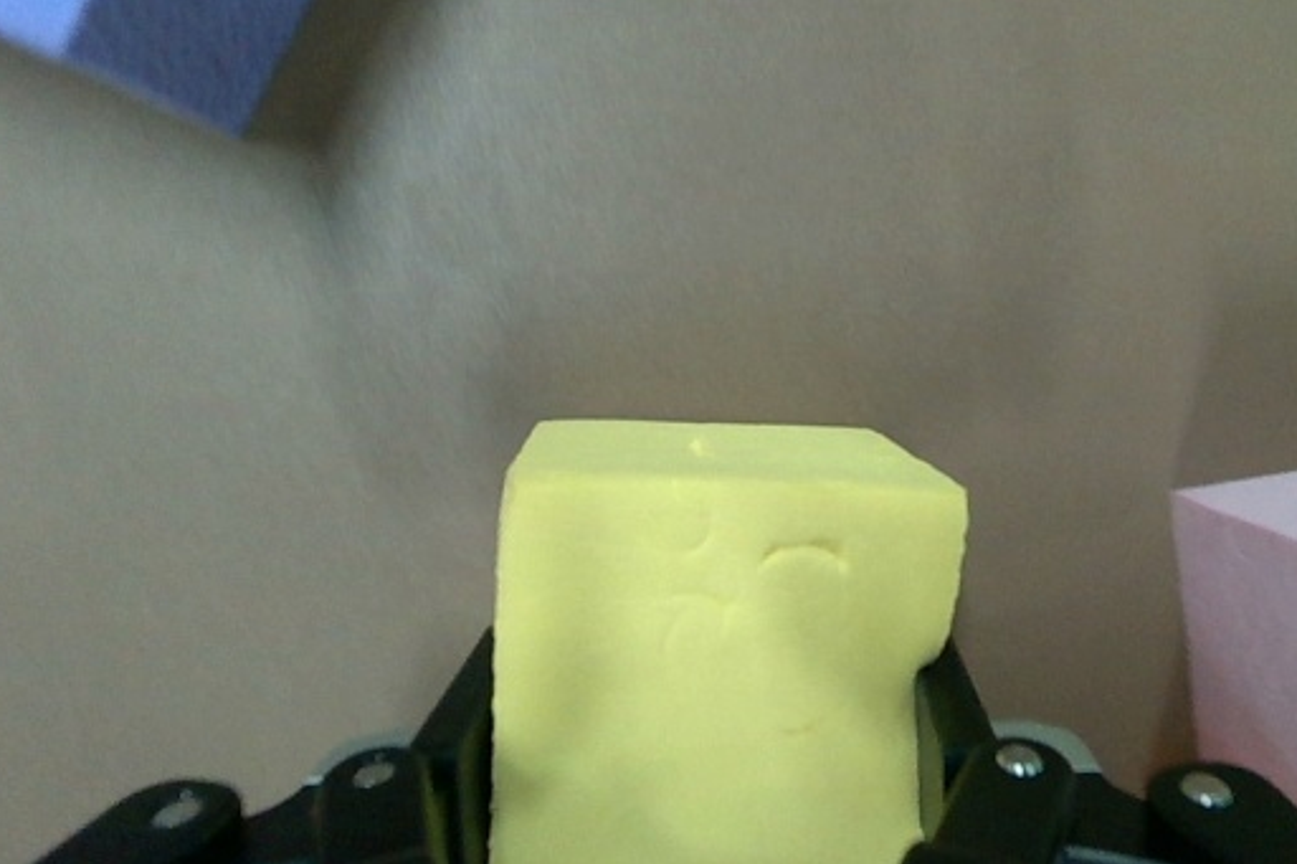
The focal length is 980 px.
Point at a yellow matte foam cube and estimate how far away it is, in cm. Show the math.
Pixel: (723, 594)
Opposite edges: (494, 662), (914, 675)
Size in the image = √((914 − 494)² + (675 − 662)²) = 420 px
Actual size ≈ 5.5 cm
Depth = focal length × actual size / size in the image = 980 × 5.5 / 420 = 12.8 cm
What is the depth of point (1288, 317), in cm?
20.5
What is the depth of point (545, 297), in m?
0.182
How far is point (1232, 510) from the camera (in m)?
0.184
